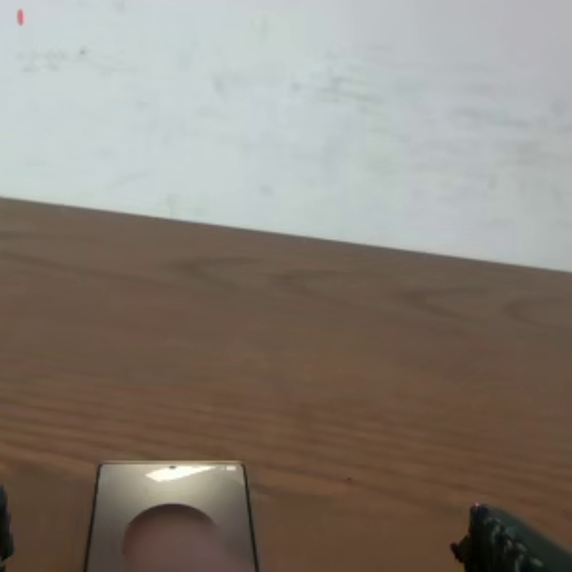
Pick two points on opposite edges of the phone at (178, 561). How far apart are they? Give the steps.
Real size ~ 7.8 cm
Edges: (85, 561), (255, 561)
Size in the image = 255 - 85 = 170 px
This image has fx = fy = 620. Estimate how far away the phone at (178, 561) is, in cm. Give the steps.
Distance from the camera = focal length * real size / size in the image = 620 * 7.8 / 170 = 28.4 cm
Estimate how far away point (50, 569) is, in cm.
27.1
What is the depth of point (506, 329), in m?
0.52
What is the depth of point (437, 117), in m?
0.57
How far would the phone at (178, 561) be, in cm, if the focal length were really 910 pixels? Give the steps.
Distance from the camera = focal length * real size / size in the image = 910 * 7.8 / 170 = 41.8 cm
